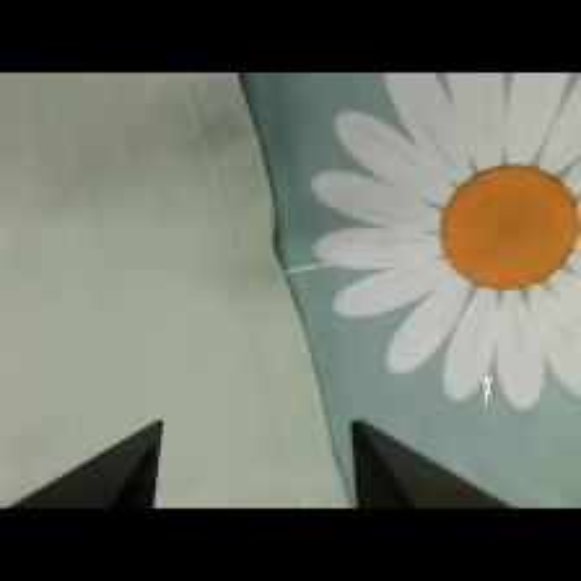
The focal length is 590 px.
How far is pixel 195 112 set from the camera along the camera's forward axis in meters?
0.20

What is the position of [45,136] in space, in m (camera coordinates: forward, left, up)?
(0.219, 0.076, 0.069)

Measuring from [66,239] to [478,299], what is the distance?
0.15 metres

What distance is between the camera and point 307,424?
9.18 inches

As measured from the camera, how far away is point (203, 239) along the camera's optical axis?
8.47 inches

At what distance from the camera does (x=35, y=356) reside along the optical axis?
26.9 centimetres

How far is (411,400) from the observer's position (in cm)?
21.3

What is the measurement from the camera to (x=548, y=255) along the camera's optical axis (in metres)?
0.18

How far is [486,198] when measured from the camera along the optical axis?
176 millimetres

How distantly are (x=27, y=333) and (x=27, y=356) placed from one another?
0.01m

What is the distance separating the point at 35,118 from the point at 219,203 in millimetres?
76

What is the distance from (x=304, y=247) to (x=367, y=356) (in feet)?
0.15

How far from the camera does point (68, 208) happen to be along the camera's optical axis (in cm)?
22.9

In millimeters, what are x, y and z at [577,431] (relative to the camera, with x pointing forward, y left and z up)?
(197, -107, -35)

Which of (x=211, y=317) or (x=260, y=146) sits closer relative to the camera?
(x=260, y=146)

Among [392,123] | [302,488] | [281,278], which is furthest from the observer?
[302,488]

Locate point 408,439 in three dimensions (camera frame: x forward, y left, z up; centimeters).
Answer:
(22.0, -5.8, -4.3)

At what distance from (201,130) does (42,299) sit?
105 millimetres

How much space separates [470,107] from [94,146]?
12.7 centimetres

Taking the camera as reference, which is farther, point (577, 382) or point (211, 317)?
point (211, 317)

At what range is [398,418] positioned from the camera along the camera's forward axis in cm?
21.8

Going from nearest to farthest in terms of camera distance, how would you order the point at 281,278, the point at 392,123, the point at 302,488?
the point at 392,123
the point at 281,278
the point at 302,488
